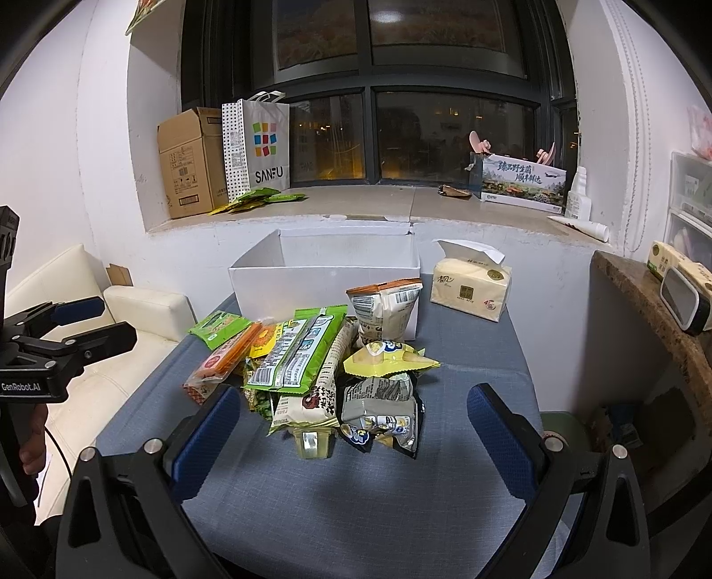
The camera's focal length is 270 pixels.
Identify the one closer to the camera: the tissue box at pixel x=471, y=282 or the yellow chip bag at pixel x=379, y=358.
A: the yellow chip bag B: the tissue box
A
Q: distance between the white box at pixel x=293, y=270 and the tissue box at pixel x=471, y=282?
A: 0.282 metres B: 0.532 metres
A
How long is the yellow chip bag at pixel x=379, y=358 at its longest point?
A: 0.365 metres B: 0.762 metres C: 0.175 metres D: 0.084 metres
D
